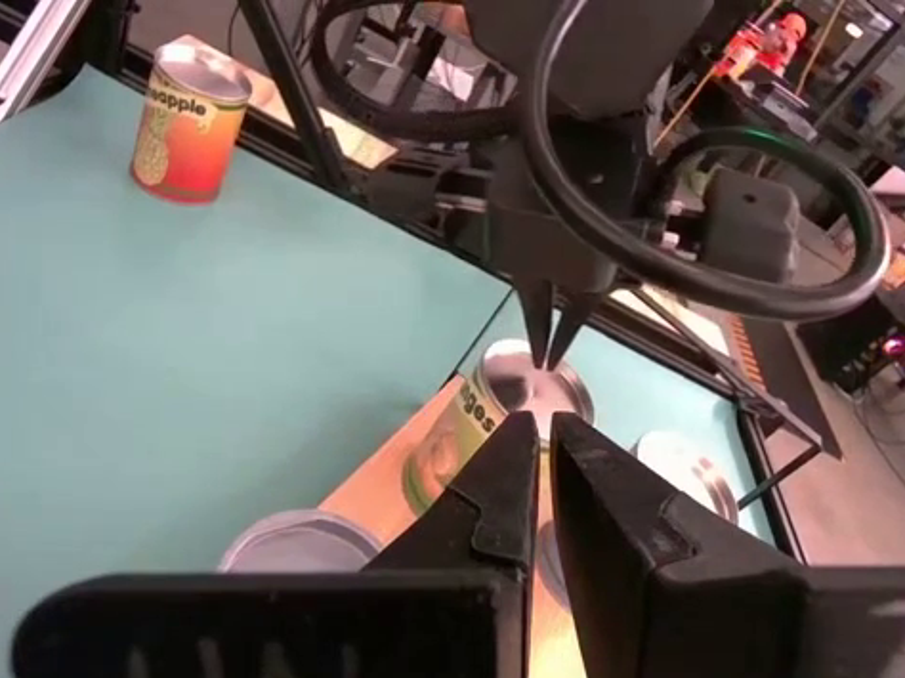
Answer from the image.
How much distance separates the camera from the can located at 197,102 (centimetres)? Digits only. 43.7
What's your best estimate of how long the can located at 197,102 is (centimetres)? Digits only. 11.5
